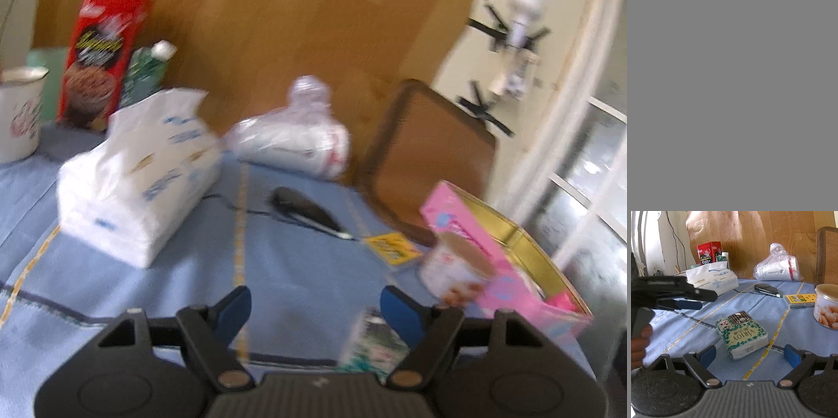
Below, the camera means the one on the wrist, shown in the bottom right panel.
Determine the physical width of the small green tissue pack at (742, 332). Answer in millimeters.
56 mm
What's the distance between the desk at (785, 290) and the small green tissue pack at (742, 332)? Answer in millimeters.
232 mm
